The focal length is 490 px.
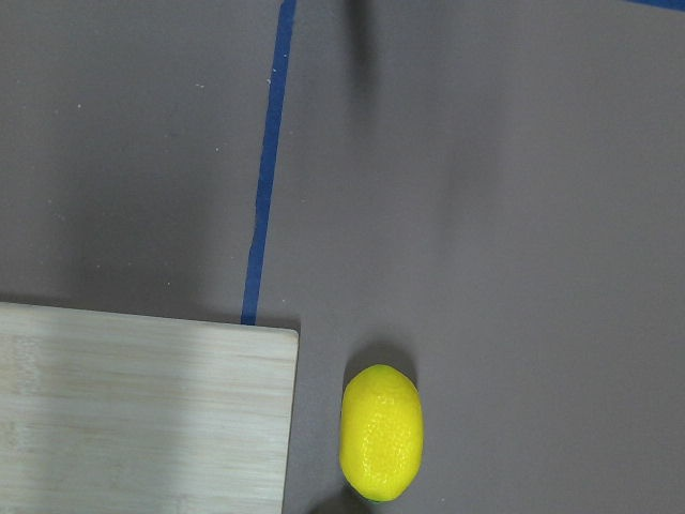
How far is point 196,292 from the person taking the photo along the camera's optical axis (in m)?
0.33

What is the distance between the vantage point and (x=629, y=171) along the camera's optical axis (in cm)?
34.6

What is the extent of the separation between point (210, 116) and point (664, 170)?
31.5 centimetres

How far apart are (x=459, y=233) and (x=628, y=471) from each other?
21.8 centimetres

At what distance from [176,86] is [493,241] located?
0.777 feet

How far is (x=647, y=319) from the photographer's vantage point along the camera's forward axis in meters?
0.35

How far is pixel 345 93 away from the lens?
1.080 ft

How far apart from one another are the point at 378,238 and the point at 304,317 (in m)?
0.07

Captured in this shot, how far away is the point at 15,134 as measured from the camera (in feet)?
1.05

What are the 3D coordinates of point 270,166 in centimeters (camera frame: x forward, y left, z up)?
(33.0, 4.9, 5.9)

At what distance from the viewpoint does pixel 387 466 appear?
0.999 feet

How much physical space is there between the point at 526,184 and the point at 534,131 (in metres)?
0.04

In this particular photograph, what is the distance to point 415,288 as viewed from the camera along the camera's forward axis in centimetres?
34.2

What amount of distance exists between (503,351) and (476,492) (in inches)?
4.08

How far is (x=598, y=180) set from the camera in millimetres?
345

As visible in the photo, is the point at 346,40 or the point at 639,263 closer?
the point at 346,40

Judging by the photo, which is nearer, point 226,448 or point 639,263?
point 226,448

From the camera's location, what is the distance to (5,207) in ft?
1.06

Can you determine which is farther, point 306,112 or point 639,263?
point 639,263

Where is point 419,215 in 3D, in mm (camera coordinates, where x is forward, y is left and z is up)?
(339, -51, 27)

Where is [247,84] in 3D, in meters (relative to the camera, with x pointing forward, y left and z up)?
(0.325, 0.063, 0.112)
